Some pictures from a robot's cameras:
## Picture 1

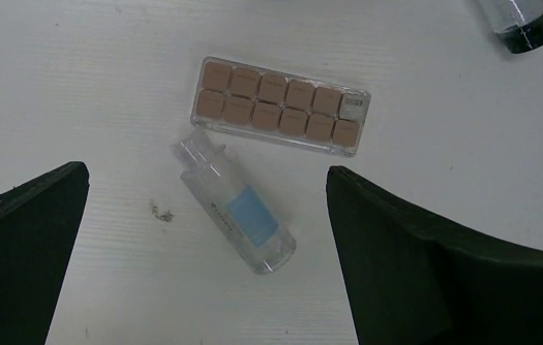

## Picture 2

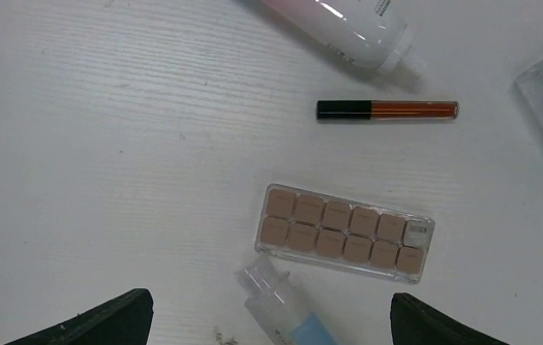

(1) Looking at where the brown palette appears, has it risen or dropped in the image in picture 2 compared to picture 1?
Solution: dropped
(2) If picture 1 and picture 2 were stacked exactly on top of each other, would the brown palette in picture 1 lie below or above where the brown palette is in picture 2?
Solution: above
